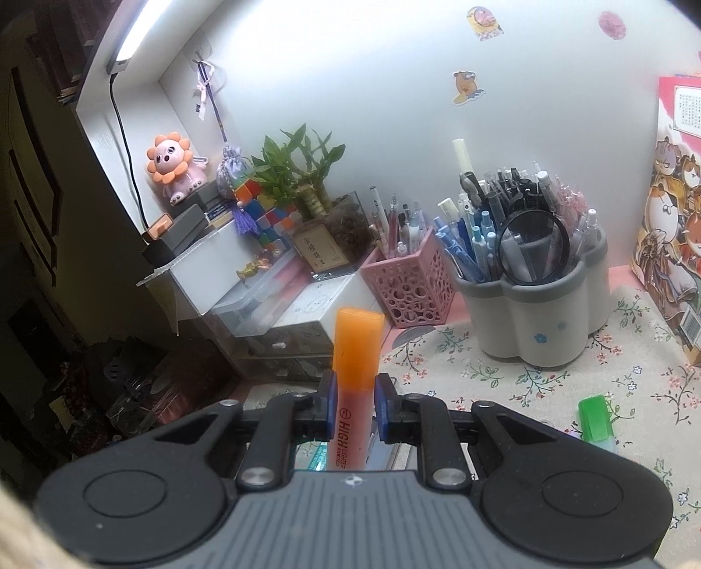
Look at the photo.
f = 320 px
Q: Identify whichever of pixel x=393, y=176 and pixel x=562, y=402 lies farther from the camera.
A: pixel x=393, y=176
Q: What depth does the camera see pixel x=376, y=187 at, in cm? Just the number.
A: 34.1
Q: Depth ordering question: pixel x=603, y=428 in front of pixel x=610, y=207 relative to the camera? Answer yes or no.
A: Yes
Q: Looking at this photo, what's the depth of pixel x=304, y=97, in cm? Just the number.
A: 33.3
